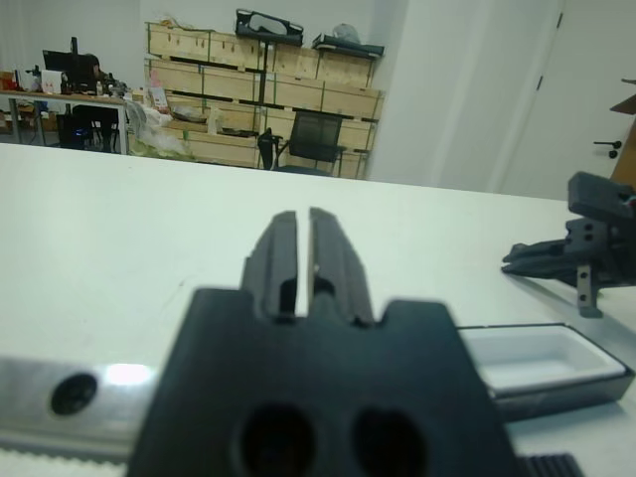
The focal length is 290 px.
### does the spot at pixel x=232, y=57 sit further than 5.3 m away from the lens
nope

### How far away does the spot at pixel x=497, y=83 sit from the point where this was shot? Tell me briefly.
Approximately 2.34 m.

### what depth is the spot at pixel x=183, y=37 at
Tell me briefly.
About 2.38 m from the camera.

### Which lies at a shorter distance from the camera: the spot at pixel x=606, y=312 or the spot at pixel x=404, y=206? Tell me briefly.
Going with the spot at pixel x=606, y=312.

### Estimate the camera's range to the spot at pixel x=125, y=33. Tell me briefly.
Around 2.83 m.

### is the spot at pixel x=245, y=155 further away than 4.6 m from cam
nope

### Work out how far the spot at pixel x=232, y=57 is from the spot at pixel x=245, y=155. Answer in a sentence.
The distance is about 0.81 m.

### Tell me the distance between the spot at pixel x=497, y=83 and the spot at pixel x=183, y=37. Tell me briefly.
Approximately 2.57 m.

